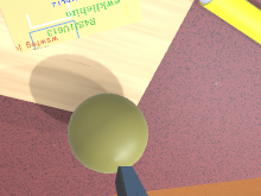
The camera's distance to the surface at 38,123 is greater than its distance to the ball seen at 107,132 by 48 mm.
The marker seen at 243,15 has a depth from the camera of 225 mm.
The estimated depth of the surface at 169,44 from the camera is 244 mm.
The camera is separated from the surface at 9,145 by 270 mm.
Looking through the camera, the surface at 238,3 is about 221 mm away.
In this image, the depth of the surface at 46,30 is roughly 218 mm.
